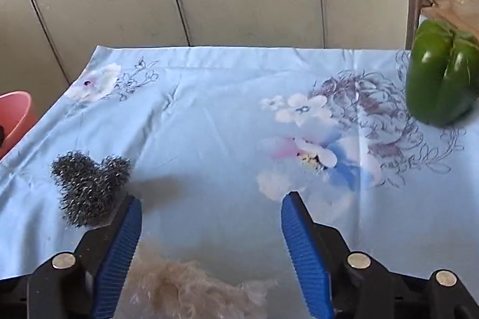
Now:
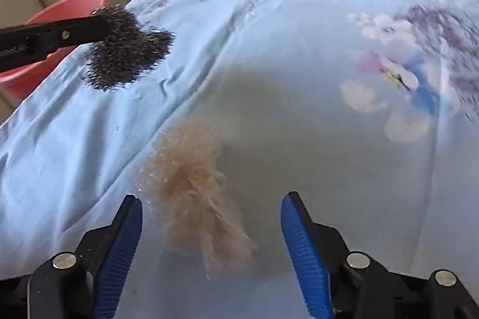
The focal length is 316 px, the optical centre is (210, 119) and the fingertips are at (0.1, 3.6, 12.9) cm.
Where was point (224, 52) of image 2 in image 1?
[142, 157]
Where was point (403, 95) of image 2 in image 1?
[321, 175]
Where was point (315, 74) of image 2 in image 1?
[230, 170]
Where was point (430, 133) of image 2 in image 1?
[352, 209]
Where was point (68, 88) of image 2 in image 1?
[2, 196]
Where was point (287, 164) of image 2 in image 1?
[211, 266]
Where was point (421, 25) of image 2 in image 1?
[336, 97]
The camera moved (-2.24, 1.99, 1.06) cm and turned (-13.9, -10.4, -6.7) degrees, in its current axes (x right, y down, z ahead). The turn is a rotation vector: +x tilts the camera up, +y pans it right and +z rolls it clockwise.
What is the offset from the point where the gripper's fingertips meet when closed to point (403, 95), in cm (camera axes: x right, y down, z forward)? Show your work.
Match in image 1: (321, 175)
Lens distortion: too large to triangulate
Depth by eye ≈ 20.6 cm
Right of the camera ≈ 14.5 cm
Down from the camera ≈ -1.8 cm
Offset = (right, down, depth) - fingertips = (14.5, -1.8, 20.6) - (0.1, 3.6, 12.9) = (14.4, -5.4, 7.7) cm
If I closed now, would that point be between the fingertips? no
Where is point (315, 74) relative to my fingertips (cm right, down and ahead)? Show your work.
Match in image 1: (230, 170)
Lens distortion: too large to triangulate
Depth by eye ≈ 24.2 cm
Right of the camera ≈ 8.4 cm
Down from the camera ≈ -3.6 cm
Offset = (right, down, depth) - fingertips = (8.4, -3.6, 24.2) - (0.1, 3.6, 12.9) = (8.3, -7.2, 11.3) cm
If I closed now, would that point be between the fingertips? no
